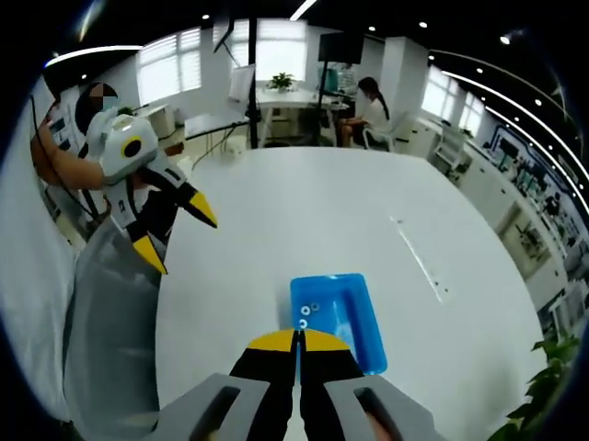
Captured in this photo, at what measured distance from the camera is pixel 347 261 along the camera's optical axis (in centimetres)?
39.2

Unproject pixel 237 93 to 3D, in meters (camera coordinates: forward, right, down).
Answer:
(0.641, -0.253, -0.617)

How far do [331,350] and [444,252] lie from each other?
1.713 ft

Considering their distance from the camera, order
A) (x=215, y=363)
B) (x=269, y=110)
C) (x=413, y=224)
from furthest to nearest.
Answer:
(x=269, y=110), (x=413, y=224), (x=215, y=363)

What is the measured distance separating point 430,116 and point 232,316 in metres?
5.758

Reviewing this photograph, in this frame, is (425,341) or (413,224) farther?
(413,224)

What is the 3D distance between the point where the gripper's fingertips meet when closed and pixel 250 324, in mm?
203

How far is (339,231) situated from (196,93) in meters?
4.502

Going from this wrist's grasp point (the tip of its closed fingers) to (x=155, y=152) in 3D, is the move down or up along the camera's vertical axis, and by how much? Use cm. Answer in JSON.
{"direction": "up", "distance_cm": 16.5}

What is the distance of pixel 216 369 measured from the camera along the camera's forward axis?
0.763 feet

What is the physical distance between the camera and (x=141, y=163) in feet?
0.545

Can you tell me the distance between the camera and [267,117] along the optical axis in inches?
72.09

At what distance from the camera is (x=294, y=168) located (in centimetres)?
62.5

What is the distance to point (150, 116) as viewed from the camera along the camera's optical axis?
2404 millimetres

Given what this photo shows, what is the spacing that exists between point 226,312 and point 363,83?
2134mm

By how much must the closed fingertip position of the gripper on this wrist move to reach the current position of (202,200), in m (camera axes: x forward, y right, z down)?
(0.088, -0.118, -0.105)

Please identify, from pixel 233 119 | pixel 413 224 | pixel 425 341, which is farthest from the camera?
pixel 233 119

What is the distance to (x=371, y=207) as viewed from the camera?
0.519 m

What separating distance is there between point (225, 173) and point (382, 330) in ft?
2.010

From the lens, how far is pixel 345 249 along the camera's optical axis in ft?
1.354

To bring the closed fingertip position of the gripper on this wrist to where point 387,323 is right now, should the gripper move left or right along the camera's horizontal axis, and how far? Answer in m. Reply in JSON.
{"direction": "right", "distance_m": 0.162}

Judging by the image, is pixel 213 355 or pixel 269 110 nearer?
pixel 213 355

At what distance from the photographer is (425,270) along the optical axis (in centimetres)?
38.4

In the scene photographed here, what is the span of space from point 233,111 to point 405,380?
3.447ft

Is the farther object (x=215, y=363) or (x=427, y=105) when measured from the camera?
(x=427, y=105)

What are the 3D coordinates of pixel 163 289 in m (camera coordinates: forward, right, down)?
(0.310, -0.264, 0.105)

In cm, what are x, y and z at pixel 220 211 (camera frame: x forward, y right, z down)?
(46.2, -19.3, -6.3)
